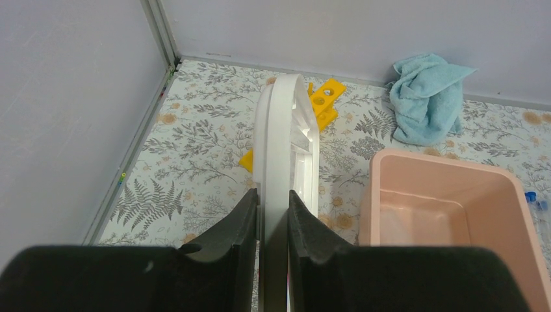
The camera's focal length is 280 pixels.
Q: How much farther off is the surface at [23, 188] than the surface at [237, 208] (millimeters)?
A: 264
Q: Estimate depth: the surface at [533, 16]. Measure in millimeters.
A: 516
Q: Camera-wise, the surface at [303, 133] or the surface at [85, 150], which is closer?
A: surface at [303, 133]
Q: Can you tell if the surface at [398, 176] is more than 270 mm away from the camera? Return a boolean.
A: True
Q: what's the real distance the surface at [85, 150] to the surface at [398, 176]
Measure in millimeters.
A: 530
Q: i need the depth for the surface at [185, 134]
Measure in millimeters.
A: 588
Q: What's the length of the vector from the surface at [237, 208] to the surface at [23, 188] (millimeters)?
A: 422
